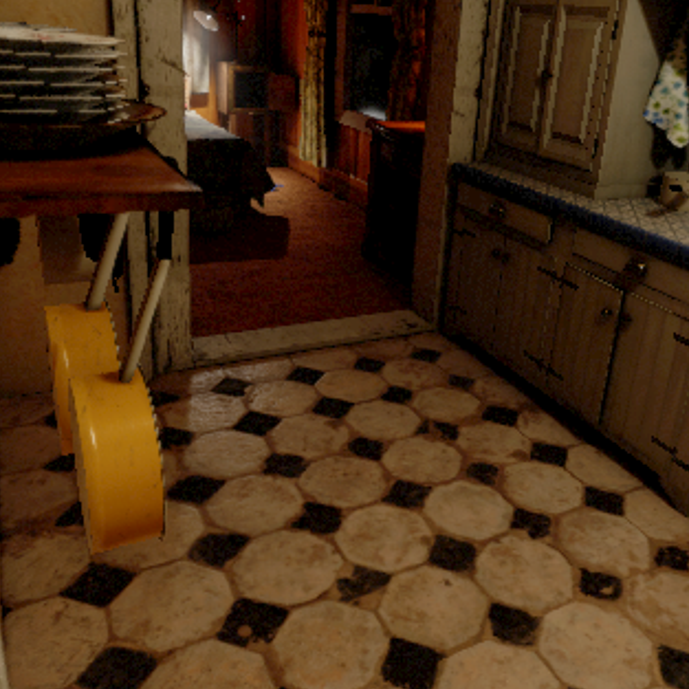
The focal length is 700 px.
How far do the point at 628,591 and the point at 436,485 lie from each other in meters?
0.64

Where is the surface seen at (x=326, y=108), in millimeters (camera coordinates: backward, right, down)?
(-5749, -119, -1960)

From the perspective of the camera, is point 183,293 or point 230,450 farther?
point 183,293

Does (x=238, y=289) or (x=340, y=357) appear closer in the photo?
(x=340, y=357)

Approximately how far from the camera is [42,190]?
0.72 metres

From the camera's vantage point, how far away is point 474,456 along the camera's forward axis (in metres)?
2.38

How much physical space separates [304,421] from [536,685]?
1.23 metres

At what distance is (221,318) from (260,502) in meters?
1.40

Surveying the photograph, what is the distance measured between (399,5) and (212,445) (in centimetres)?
305

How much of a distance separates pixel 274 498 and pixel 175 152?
125 cm

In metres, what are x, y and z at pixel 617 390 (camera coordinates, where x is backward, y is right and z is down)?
(-2.27, 0.92, 0.15)

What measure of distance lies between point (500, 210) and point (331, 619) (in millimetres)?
1605

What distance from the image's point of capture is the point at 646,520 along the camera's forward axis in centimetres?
208

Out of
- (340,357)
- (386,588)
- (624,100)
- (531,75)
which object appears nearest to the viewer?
(386,588)

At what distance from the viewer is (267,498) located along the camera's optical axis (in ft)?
7.11

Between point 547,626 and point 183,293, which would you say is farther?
point 183,293

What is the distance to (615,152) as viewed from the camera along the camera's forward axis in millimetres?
2382

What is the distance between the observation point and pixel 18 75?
85 centimetres

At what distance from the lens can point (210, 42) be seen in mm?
6396

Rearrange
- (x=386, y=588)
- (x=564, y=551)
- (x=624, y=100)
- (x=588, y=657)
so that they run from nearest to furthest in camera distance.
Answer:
(x=588, y=657) → (x=386, y=588) → (x=564, y=551) → (x=624, y=100)

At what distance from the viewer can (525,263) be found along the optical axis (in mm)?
2623

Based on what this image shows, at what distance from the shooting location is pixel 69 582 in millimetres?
1871

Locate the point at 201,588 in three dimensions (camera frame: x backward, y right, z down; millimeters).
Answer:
(-1846, -333, 589)
